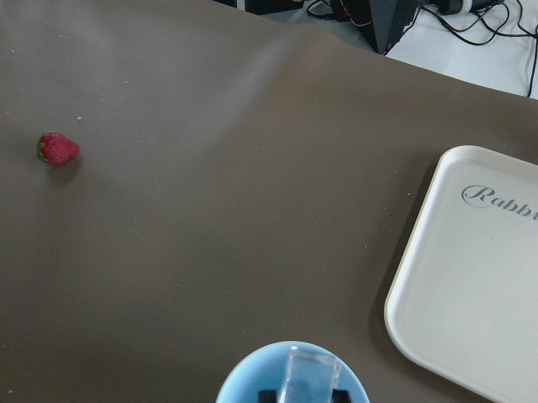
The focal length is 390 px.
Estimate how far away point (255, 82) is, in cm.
45.4
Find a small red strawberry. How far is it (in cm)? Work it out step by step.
Pixel: (56, 149)
Edge pixels: (47, 162), (65, 136)
Span in pixels = sqrt((65 - 47)^2 + (162 - 136)^2) = 32 px
Physical span: about 3.0 cm
Distance = focal length * physical span / span in pixels = 390 * 3.0 / 32 = 36.6 cm
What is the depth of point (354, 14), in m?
0.66
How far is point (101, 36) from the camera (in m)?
0.52
